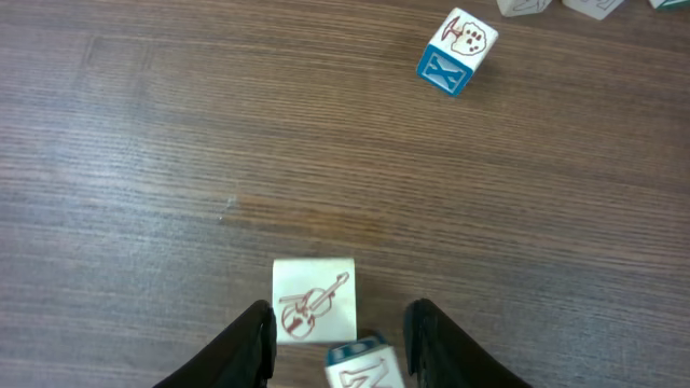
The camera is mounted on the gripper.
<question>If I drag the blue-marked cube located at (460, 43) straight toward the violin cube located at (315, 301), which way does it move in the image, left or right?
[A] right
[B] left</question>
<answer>[B] left</answer>
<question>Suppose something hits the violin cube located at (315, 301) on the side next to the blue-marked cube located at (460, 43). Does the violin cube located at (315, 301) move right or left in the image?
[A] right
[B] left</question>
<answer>[B] left</answer>
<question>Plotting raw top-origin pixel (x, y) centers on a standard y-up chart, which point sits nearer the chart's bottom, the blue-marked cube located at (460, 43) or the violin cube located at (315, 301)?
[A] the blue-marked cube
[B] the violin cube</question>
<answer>[A] the blue-marked cube</answer>
